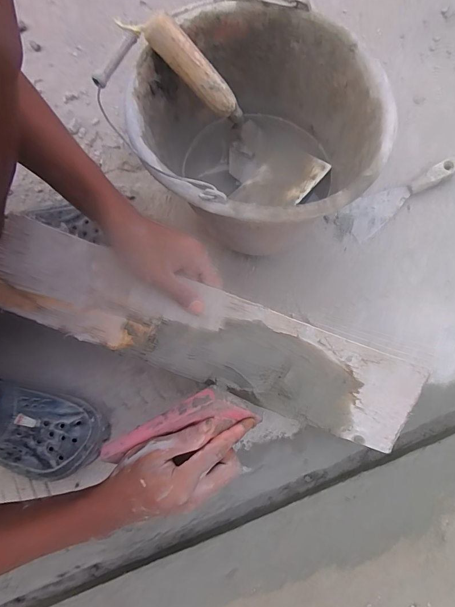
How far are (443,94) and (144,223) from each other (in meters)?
0.603

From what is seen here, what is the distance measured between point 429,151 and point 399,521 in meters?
0.586

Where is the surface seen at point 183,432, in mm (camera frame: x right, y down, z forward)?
(-41, 128, 320)

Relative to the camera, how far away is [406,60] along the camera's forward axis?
0.640m

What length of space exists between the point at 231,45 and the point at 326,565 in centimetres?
67.3

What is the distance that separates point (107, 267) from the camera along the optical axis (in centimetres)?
38.2

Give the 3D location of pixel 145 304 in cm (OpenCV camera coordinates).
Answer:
(-8.7, 0.6, 38.2)

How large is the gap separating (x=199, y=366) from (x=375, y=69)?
1.244 ft

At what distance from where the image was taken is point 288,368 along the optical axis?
0.381 metres

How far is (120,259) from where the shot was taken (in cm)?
37.7

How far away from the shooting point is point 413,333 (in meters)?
0.495

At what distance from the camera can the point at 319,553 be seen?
1.347ft

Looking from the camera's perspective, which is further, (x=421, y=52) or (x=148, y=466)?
(x=421, y=52)

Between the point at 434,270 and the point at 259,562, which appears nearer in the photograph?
the point at 259,562

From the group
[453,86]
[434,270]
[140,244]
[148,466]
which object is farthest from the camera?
[453,86]

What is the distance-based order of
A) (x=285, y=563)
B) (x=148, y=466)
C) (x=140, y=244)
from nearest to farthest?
(x=148, y=466), (x=140, y=244), (x=285, y=563)

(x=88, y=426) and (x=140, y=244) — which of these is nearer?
(x=140, y=244)

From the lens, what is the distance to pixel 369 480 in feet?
1.451

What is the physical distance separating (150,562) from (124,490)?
0.216 metres

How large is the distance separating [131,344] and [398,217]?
46.2 cm

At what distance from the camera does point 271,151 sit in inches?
20.57

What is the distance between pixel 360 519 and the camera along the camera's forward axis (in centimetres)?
42.5

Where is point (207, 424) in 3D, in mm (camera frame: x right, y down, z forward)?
(-17, 118, 314)
